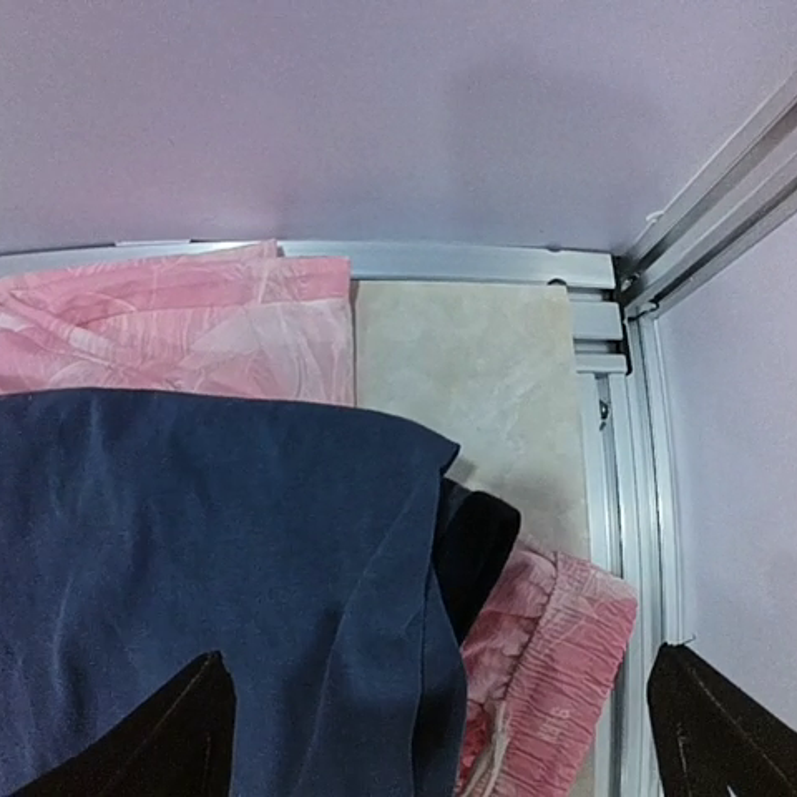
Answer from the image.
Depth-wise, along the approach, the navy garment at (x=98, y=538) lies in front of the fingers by 0.07 meters.
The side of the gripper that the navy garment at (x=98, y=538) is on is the left.
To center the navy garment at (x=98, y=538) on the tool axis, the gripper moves 0.12 meters left and 0.03 meters down.
